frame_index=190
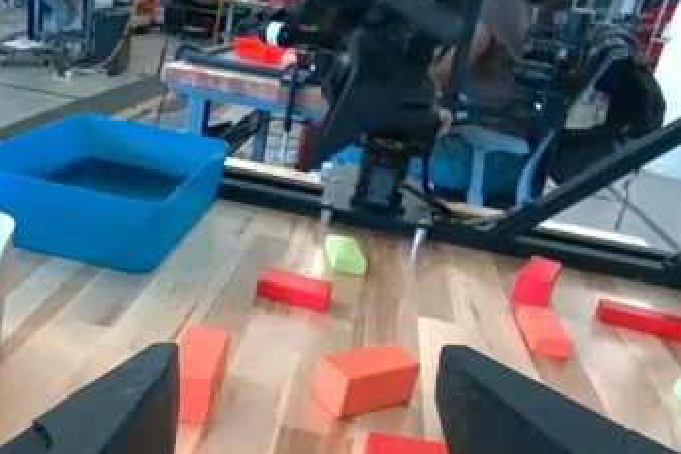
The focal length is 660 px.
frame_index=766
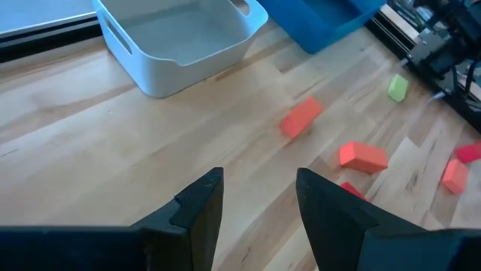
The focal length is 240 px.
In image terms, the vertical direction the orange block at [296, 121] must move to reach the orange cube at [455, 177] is down.
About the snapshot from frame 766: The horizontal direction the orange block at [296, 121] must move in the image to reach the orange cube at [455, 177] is right.
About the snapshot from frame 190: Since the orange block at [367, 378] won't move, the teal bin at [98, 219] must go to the right in the image to meet it.
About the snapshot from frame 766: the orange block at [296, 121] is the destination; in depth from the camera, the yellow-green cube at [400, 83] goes closer
